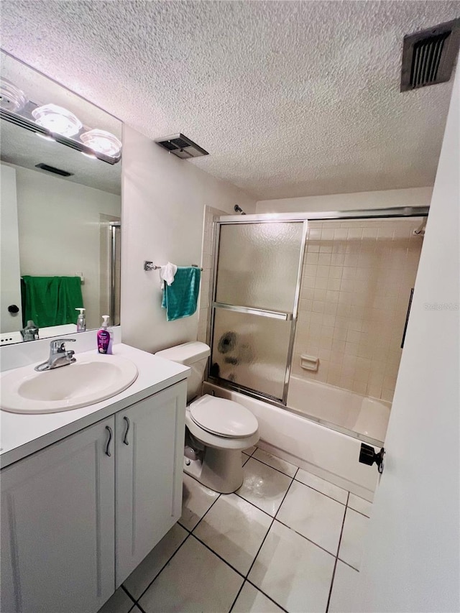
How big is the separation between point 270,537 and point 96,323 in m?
1.52

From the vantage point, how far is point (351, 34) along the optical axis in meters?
0.77

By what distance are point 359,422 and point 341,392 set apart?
0.96 ft

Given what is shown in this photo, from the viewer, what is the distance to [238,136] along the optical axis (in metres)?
1.38

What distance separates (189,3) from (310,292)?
6.92ft

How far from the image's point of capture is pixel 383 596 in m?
0.49

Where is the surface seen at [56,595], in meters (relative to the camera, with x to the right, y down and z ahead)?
(-0.55, 0.92, 0.76)

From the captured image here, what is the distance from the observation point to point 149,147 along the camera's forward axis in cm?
150

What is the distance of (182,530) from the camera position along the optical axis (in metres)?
1.30

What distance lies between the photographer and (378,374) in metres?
2.16

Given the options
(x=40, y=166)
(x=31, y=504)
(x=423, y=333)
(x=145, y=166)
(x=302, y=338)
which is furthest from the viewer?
(x=302, y=338)

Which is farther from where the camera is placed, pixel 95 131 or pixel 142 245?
pixel 142 245

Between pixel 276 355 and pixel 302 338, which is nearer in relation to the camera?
pixel 276 355

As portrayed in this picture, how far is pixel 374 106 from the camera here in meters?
1.07

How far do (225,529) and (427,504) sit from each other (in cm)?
139

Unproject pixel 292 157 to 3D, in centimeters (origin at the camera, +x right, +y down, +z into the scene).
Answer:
(42, -99, 159)

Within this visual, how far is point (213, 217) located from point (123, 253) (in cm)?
94

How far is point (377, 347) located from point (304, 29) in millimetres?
2166

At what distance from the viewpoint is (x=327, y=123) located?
121 centimetres

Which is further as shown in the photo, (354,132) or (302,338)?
(302,338)

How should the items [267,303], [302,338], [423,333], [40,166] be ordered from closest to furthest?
[423,333], [40,166], [267,303], [302,338]

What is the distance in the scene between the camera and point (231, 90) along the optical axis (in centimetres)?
103

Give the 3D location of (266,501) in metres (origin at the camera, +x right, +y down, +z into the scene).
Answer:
(0.23, 1.22, 1.50)
